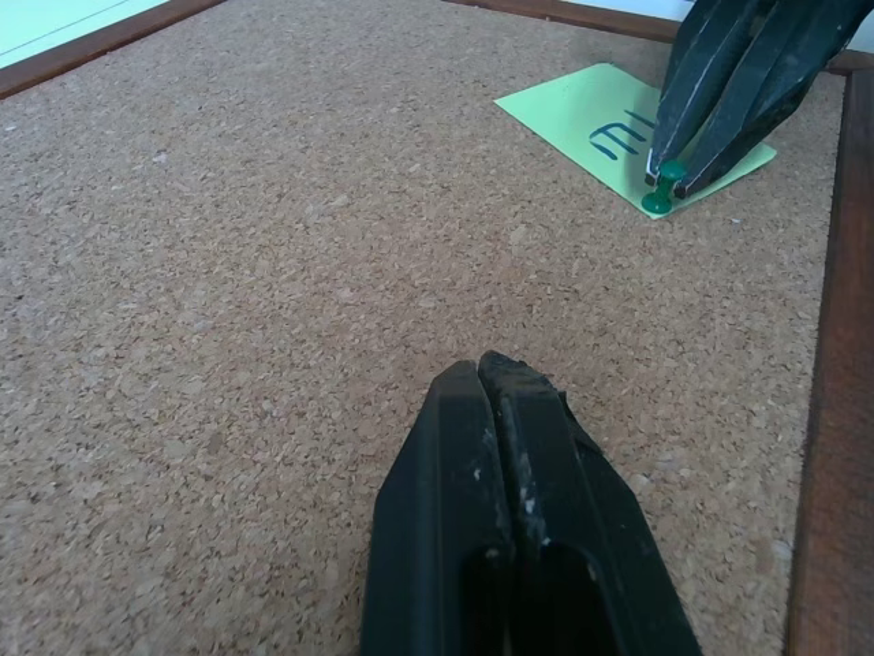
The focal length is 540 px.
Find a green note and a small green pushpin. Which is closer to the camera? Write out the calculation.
Green note: pixel (593, 112), depth ≈ 17.6 cm
Small green pushpin: pixel (657, 201), depth ≈ 14.1 cm
Compare the depths: 14.1 < 17.6
Answer: small green pushpin
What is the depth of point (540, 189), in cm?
14.9
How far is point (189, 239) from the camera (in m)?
0.136
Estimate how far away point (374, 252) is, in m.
0.132
